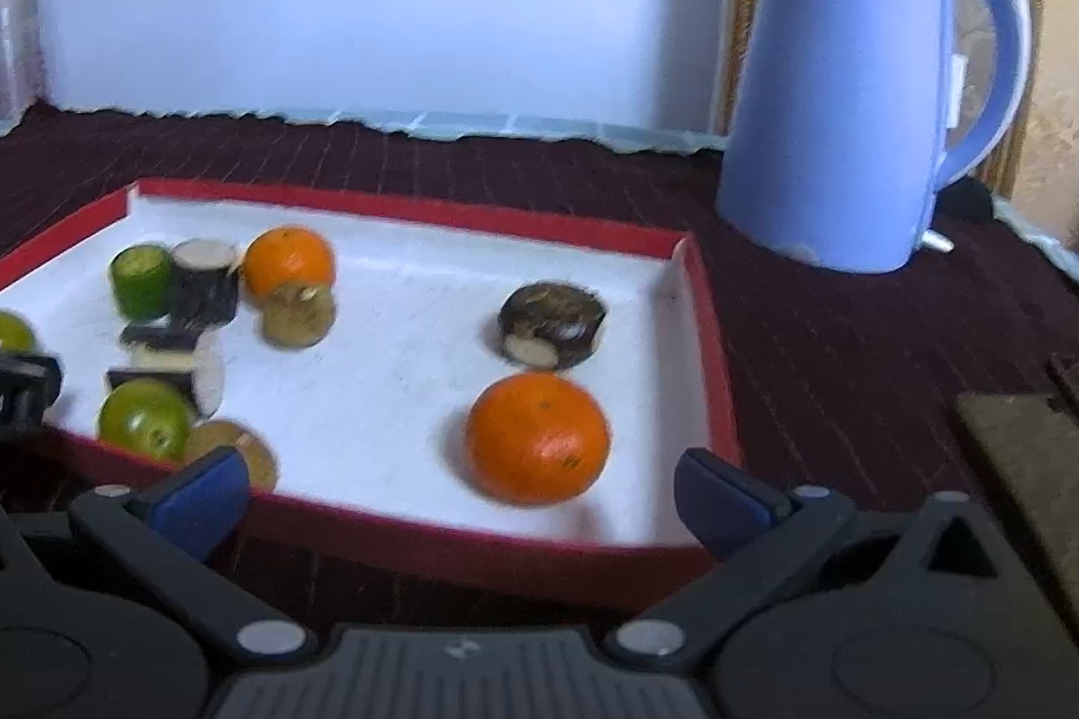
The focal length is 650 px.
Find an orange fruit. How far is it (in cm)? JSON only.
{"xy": [534, 431], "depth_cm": 18.1}
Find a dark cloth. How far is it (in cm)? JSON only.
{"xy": [847, 372], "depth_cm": 25.5}
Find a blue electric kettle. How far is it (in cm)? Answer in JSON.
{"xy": [838, 160], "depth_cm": 33.8}
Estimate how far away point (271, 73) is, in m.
0.94
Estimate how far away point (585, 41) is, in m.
0.80
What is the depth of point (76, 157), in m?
0.52
